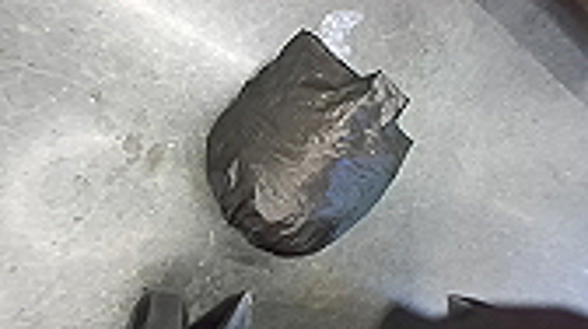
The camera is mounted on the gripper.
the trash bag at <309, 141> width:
30.1 cm
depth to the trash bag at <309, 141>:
42.5 cm
